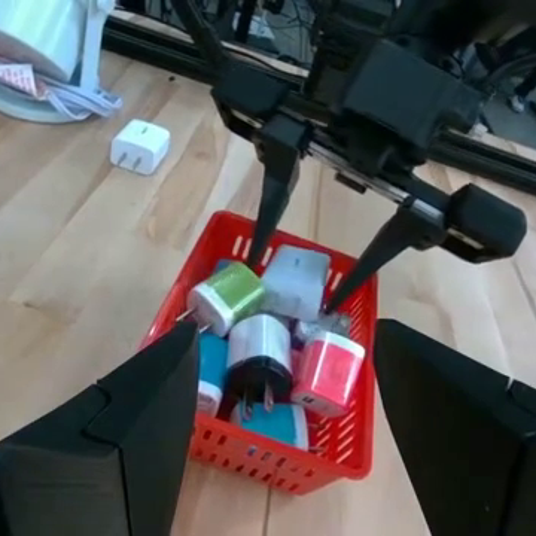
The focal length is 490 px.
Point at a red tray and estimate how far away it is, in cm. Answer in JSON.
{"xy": [233, 448], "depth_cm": 21.9}
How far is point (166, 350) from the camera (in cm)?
9.0
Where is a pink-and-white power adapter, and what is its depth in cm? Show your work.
Position in the image: (332, 356)
Opposite edges: (315, 412), (339, 335)
Span in pixels = √((339 − 315)² + (412 − 335)²) = 81 px
Physical span ≈ 4.0 cm
Distance = focal length × physical span / span in pixels = 490 × 4.0 / 81 = 24.2 cm
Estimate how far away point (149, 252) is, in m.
0.358
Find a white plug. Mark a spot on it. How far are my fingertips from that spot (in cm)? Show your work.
Where the fingertips would meet: pixel (300, 346), depth ≈ 10.9 cm
White plug: pixel (140, 143), depth ≈ 41.8 cm
Forward = object depth − fingertip depth = 41.8 − 10.9 = 30.9 cm
Right of the fingertips ≈ -10.7 cm
Down from the fingertips ≈ -12.1 cm
Distance = √(forward² + right² + down²) = √(30.9² + (-10.7)² + (-12.1)²) = 34.9 cm
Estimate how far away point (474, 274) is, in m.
0.456
